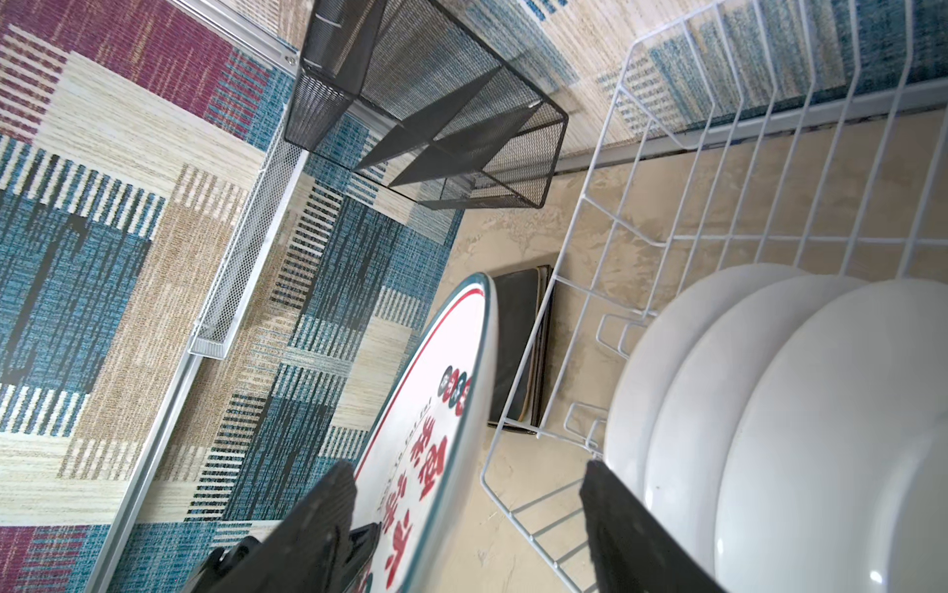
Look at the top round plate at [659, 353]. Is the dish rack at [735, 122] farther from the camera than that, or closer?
farther
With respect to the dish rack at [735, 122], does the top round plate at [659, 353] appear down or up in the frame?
down
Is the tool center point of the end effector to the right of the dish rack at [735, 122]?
no
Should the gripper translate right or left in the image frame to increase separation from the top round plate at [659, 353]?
left
